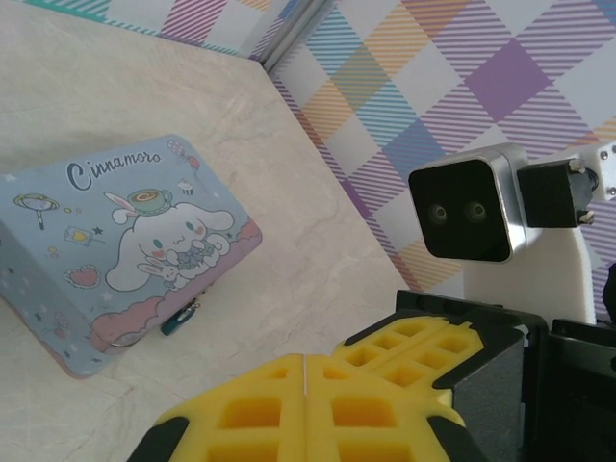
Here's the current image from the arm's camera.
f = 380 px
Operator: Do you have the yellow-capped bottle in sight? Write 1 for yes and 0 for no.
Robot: 0
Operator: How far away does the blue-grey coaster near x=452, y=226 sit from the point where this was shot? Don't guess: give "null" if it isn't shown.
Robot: null
